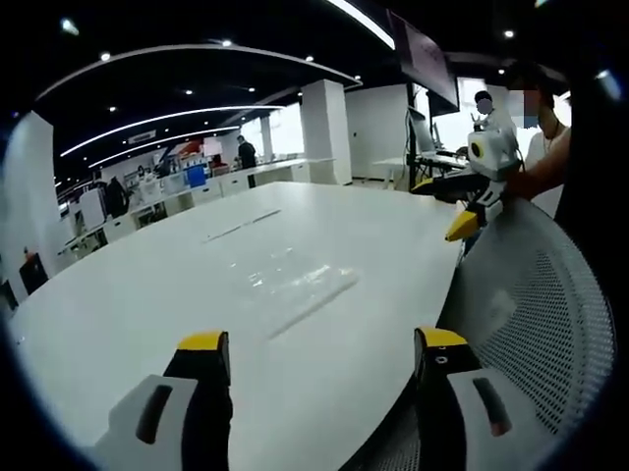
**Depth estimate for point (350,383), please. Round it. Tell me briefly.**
It's about 17 cm away.

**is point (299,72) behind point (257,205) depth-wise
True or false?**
true

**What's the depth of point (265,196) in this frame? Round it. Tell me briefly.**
The camera is 101 cm from point (265,196).

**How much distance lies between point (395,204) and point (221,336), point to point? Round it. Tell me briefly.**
About 69 cm.

